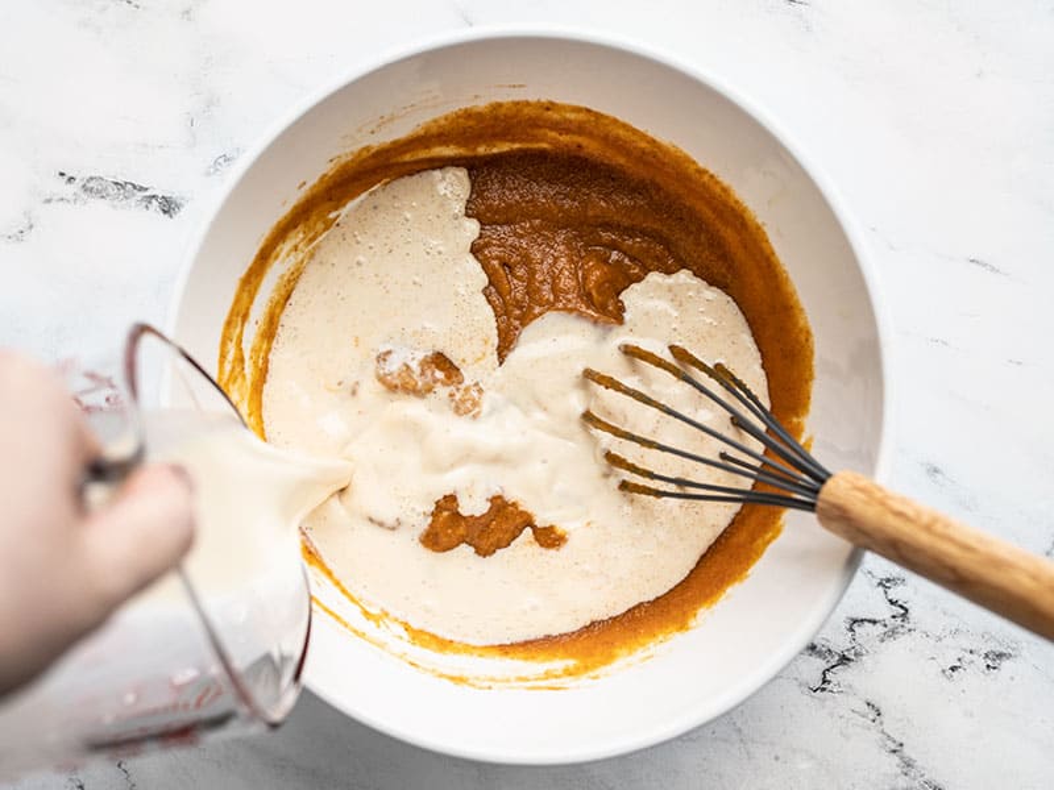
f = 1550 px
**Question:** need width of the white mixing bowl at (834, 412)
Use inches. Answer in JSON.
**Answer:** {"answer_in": 10}

